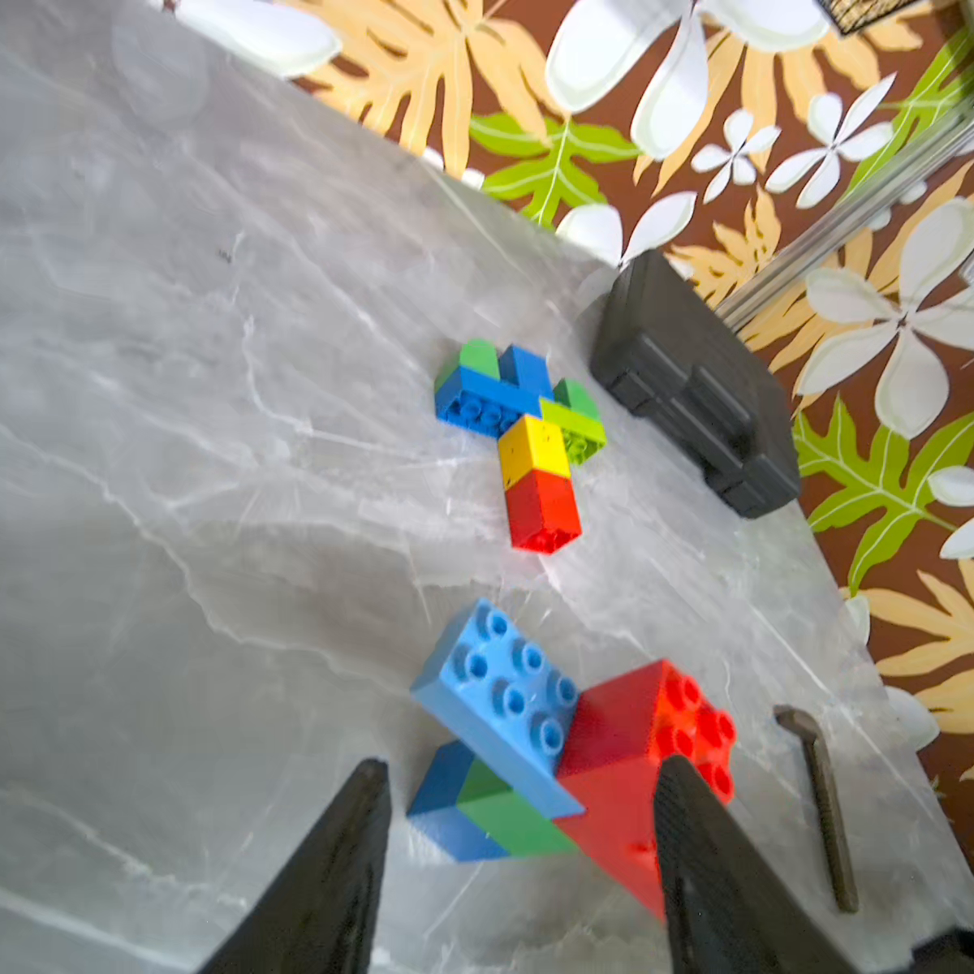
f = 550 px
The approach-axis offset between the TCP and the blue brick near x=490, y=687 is 6 cm.
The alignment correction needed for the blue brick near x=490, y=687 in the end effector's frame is 1 cm left and 4 cm down.
